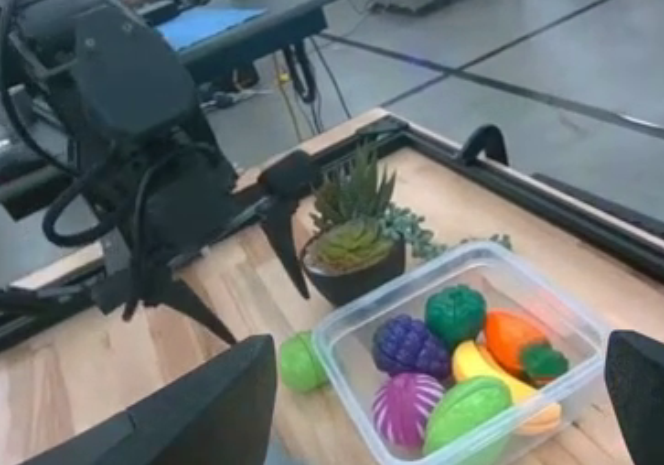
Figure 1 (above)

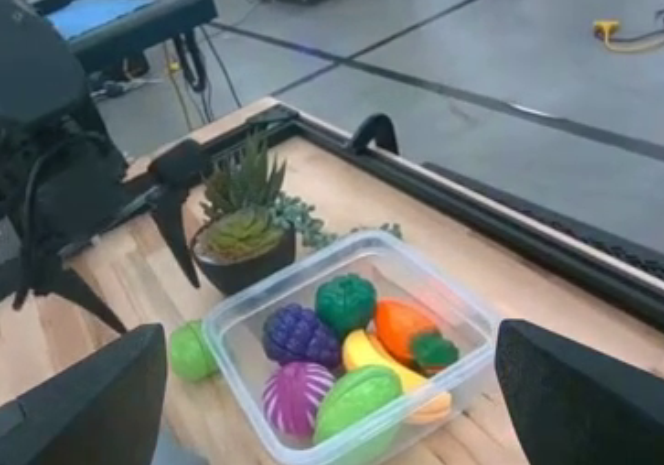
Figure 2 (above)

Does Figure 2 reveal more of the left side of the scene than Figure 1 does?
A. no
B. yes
A
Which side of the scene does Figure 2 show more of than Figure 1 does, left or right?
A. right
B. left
A
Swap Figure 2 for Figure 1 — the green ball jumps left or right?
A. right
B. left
A
